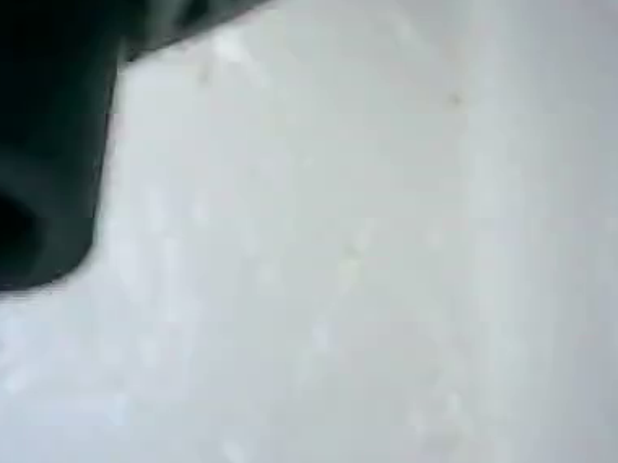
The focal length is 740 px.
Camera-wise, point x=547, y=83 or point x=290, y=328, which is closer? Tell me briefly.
I'd say point x=547, y=83.

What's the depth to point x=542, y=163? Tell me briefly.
It's 19.0 cm away.

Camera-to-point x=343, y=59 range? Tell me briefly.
About 18.5 cm.

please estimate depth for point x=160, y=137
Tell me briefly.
Close to 19.9 cm.

